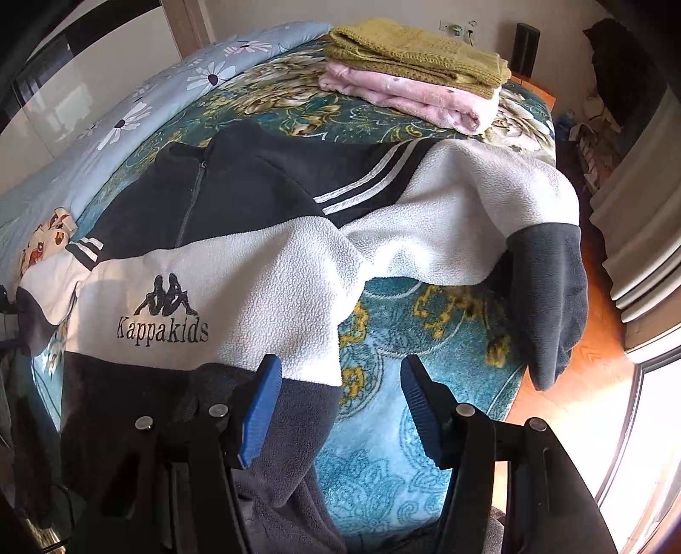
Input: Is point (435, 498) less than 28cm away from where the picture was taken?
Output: Yes
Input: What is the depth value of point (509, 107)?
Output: 33.8cm
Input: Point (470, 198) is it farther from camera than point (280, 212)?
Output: No
